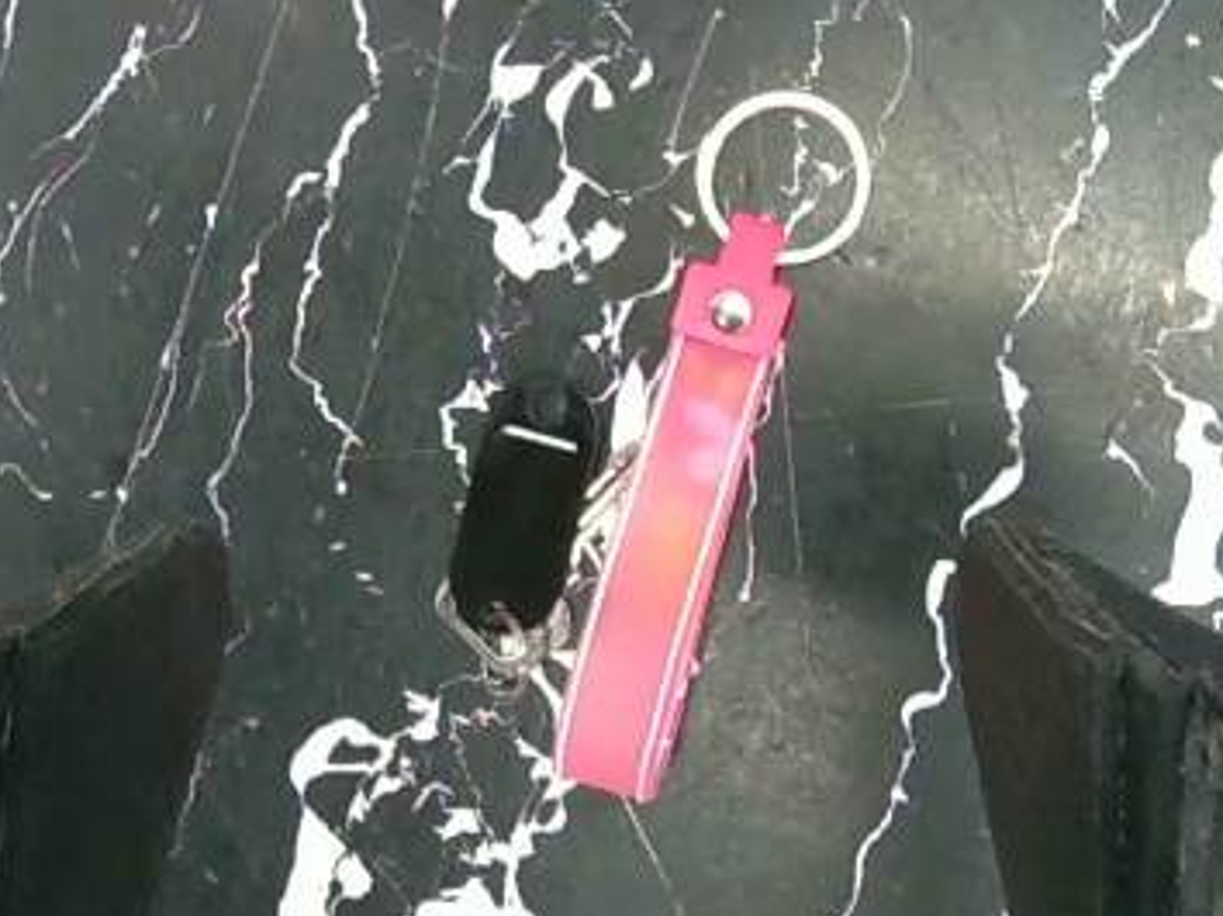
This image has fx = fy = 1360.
The estimated depth of the small dark key from the camera is 0.250 m.
In real life, the small dark key is about 0.049 m long.
A grasp on the small dark key requires a jaw opening of about 0.022 m.
